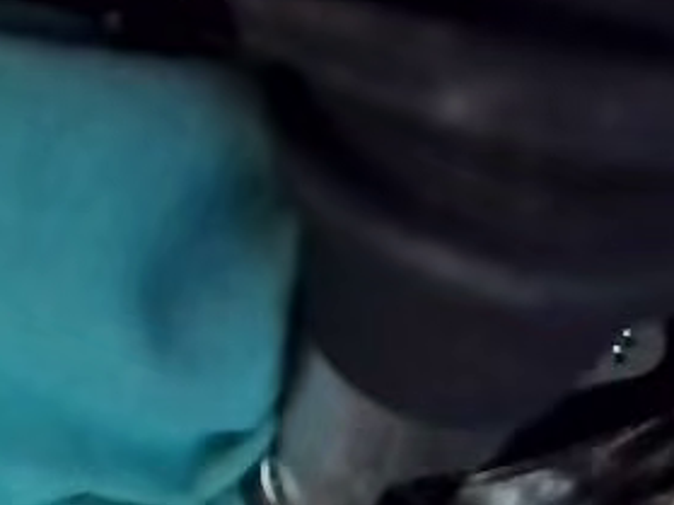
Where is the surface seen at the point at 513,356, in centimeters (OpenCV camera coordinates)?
(1.5, 0.9, 7.0)

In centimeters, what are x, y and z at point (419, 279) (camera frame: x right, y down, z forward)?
(0.6, 0.2, 6.3)

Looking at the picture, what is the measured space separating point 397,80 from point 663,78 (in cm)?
1.7

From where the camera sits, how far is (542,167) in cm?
5.8

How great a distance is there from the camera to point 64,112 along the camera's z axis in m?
0.061

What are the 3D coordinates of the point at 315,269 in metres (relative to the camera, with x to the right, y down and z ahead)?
(-0.002, 0.002, 0.066)

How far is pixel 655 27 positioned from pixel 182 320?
0.141ft

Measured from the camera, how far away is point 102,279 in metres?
0.065

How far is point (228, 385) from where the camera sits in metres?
0.072

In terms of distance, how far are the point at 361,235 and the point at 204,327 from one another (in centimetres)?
1.8

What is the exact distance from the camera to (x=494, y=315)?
0.214ft

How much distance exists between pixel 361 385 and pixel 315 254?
1.6cm

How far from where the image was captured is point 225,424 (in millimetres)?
74

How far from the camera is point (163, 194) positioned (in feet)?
0.215

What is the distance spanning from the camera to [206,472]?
0.075 metres

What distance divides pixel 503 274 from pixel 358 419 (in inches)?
0.84

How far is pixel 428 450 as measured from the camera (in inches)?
3.05
